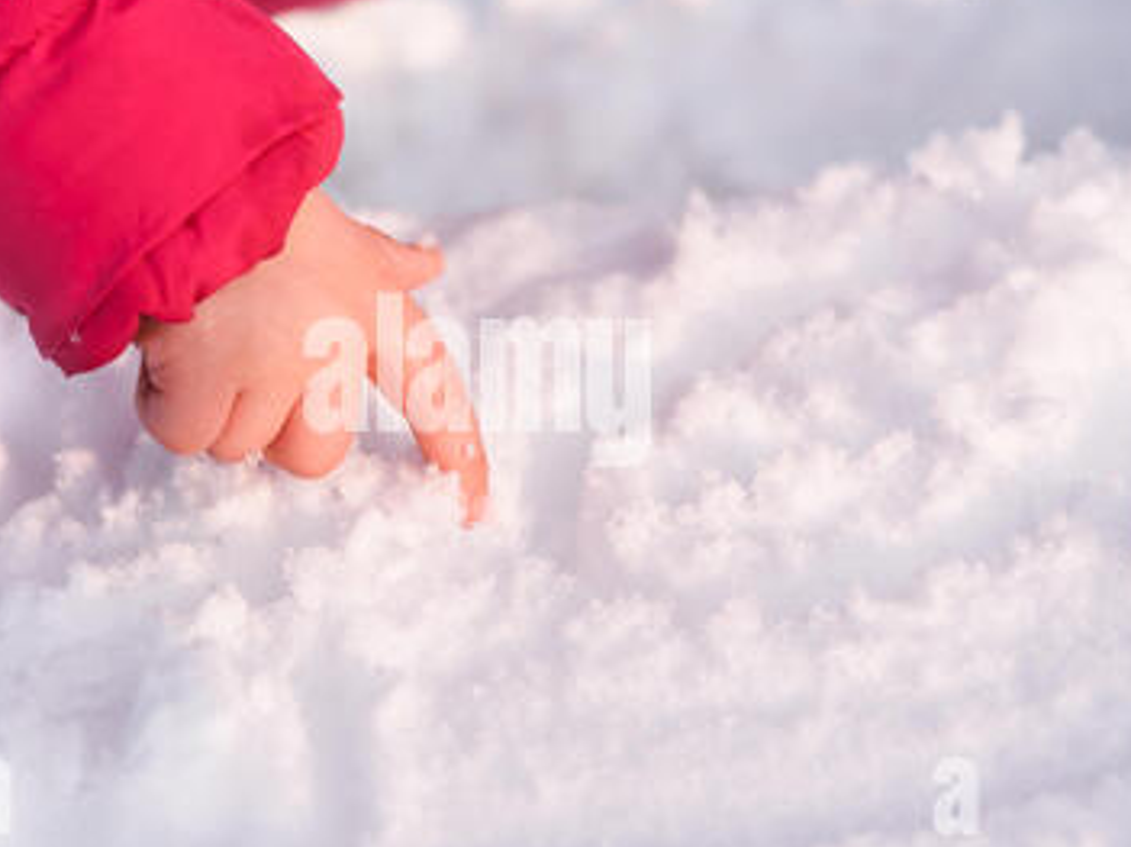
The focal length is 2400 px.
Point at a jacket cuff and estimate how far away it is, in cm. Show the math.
Location: (207, 246)
Edges: (62, 368), (343, 130)
Size in pixels = sqrt((343 - 62)**2 + (368 - 130)**2) = 368 px
True size ~ 9.5 cm
Depth = focal length * true size / size in pixels = 2400 * 9.5 / 368 = 62.0 cm
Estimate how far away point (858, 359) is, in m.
0.681
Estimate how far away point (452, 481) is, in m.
0.660
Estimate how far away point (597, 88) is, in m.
0.857
